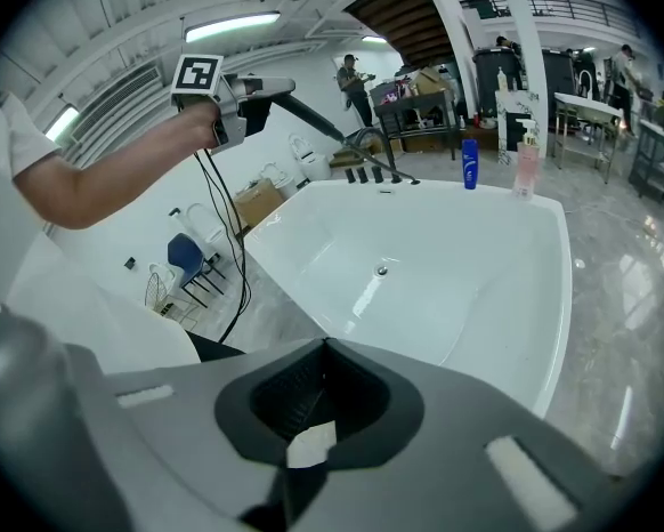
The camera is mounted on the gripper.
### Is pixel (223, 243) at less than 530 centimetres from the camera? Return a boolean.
True

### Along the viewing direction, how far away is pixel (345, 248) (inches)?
52.4 inches.

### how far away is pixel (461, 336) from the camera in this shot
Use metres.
0.614 metres.

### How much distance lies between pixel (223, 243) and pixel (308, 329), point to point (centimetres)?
186.8 centimetres.

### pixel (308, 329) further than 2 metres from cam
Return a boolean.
False

